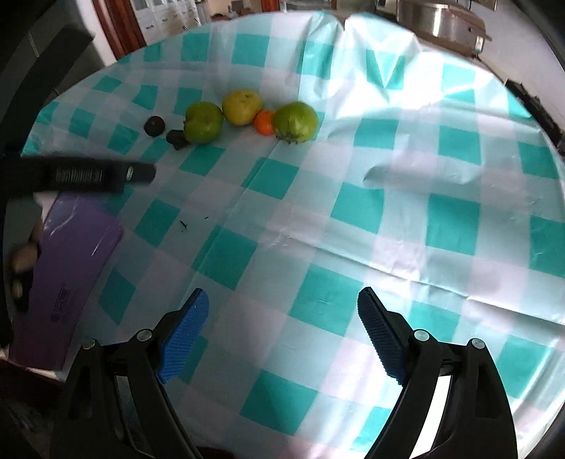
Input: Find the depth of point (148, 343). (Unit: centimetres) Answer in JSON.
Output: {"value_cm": 6.3}
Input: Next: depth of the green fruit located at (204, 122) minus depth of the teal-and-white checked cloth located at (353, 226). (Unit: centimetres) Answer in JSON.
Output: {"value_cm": 3.5}
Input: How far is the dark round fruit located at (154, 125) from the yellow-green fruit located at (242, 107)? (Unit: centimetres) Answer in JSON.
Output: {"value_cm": 19.0}
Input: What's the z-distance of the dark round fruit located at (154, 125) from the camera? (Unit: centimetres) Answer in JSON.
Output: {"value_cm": 31.7}
